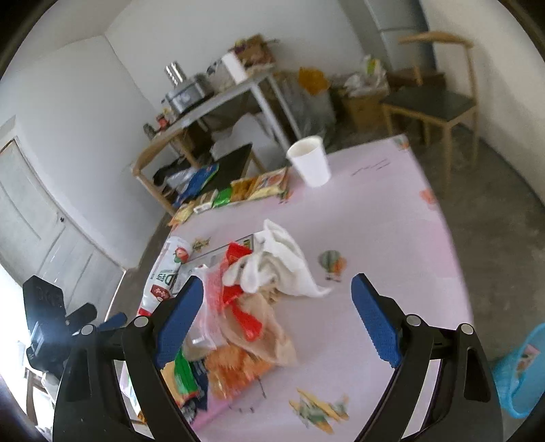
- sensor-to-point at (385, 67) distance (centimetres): 112.4
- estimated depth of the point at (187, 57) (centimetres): 156.3
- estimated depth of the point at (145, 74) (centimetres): 165.6
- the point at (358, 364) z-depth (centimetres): 16.7
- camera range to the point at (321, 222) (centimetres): 33.2
